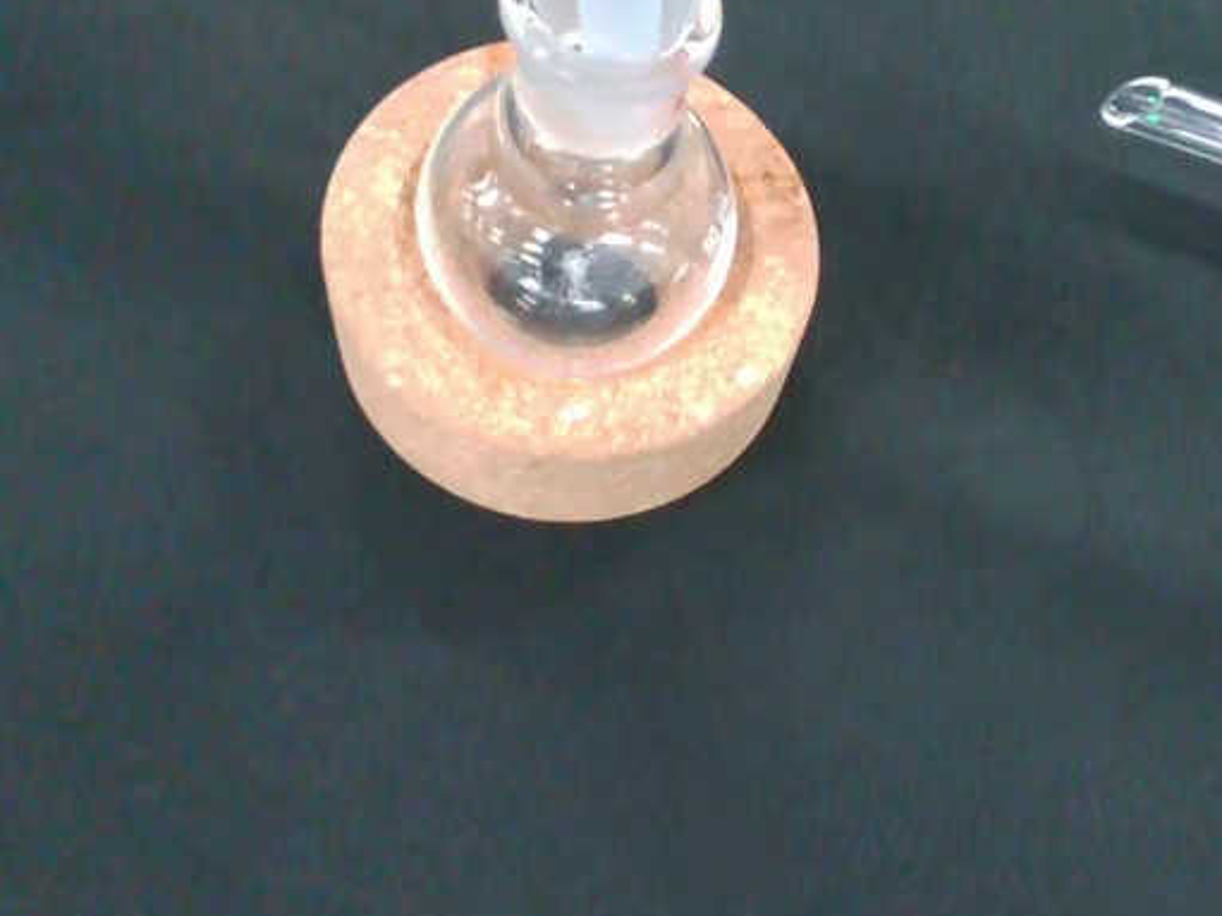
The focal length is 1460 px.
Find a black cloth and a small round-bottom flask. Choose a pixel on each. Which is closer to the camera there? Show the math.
Black cloth: at (1091, 630), depth ~ 25.1 cm
Small round-bottom flask: at (577, 218), depth ~ 21.5 cm
Compare the depths: 21.5 < 25.1
Closer: small round-bottom flask
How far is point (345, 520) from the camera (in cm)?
23.6
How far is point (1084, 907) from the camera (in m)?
0.231
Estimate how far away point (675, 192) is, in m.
0.218
